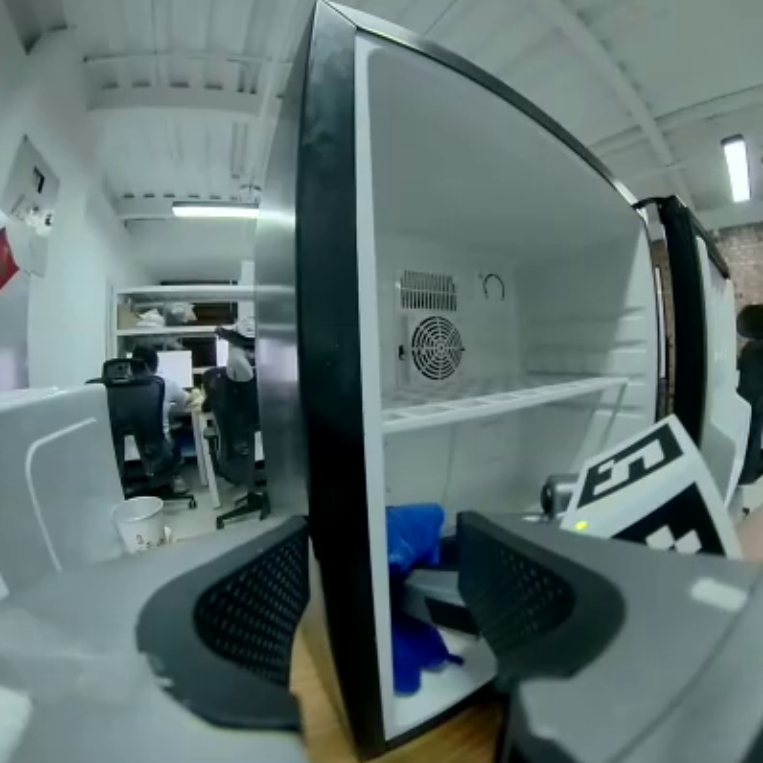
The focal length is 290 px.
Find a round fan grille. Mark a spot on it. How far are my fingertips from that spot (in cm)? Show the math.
Where the fingertips would meet: at (401, 504), depth: about 11.0 cm
Round fan grille: at (436, 340), depth: about 35.5 cm
Forward = object depth - fingertip depth = 35.5 - 11.0 = 24.5 cm
Right of the fingertips: about 6.0 cm
Down from the fingertips: about -9.2 cm
Distance = sqrt(forward^2 + right^2 + down^2) = sqrt(24.5^2 + 6.0^2 + (-9.2)^2) = 26.8 cm
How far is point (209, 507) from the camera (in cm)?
196.2
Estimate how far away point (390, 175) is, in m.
0.209
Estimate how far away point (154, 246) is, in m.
2.750
